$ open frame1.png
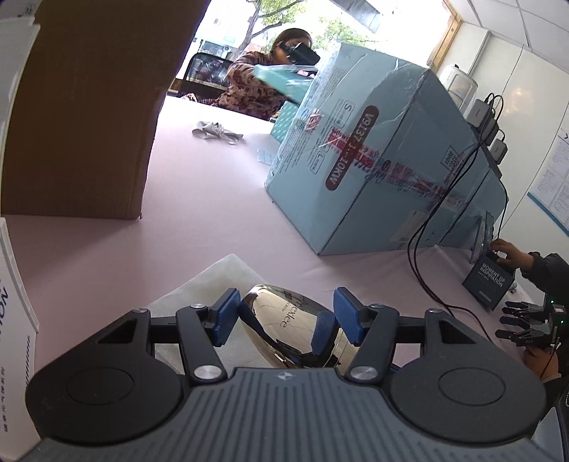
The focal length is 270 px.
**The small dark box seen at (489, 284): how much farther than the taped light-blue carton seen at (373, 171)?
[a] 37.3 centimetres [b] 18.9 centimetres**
[b] 18.9 centimetres

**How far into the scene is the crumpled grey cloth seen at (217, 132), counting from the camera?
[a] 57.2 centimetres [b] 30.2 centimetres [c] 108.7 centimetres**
[a] 57.2 centimetres

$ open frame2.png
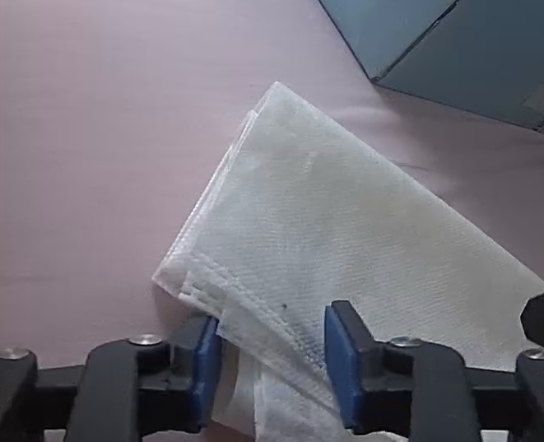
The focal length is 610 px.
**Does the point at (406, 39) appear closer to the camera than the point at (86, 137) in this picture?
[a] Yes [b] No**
[b] No

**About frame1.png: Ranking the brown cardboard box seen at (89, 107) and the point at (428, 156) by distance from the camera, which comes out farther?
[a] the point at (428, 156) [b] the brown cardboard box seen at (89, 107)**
[a] the point at (428, 156)

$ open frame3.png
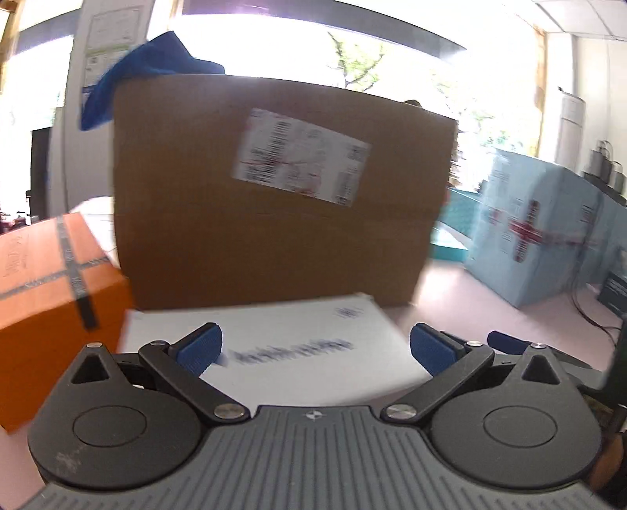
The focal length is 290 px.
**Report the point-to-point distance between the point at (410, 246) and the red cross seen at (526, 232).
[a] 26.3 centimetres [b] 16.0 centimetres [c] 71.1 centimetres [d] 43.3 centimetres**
[a] 26.3 centimetres

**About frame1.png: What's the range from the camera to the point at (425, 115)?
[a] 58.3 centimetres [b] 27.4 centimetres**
[b] 27.4 centimetres

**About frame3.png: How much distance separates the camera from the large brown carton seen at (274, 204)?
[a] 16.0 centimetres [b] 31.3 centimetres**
[b] 31.3 centimetres

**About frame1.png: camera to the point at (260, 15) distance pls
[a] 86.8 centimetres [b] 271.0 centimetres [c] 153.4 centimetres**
[b] 271.0 centimetres

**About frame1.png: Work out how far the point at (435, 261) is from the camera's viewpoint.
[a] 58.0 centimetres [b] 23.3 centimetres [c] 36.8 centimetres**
[a] 58.0 centimetres

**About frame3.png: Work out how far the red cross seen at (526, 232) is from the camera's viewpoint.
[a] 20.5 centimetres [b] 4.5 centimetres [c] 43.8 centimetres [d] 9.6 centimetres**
[c] 43.8 centimetres

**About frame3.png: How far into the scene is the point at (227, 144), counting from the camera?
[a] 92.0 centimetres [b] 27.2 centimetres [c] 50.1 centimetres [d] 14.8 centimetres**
[b] 27.2 centimetres

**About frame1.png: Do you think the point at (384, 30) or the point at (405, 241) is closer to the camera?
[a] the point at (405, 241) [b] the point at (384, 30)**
[a] the point at (405, 241)

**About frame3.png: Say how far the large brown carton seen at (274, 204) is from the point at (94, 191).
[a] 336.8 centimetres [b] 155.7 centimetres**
[b] 155.7 centimetres

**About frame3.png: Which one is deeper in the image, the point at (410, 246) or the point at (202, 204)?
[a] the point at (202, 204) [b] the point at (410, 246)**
[b] the point at (410, 246)

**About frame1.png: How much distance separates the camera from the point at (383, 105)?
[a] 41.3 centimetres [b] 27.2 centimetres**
[b] 27.2 centimetres

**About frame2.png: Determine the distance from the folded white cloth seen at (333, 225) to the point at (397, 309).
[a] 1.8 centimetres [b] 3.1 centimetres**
[b] 3.1 centimetres

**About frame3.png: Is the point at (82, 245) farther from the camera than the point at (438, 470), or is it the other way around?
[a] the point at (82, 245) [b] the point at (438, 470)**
[a] the point at (82, 245)

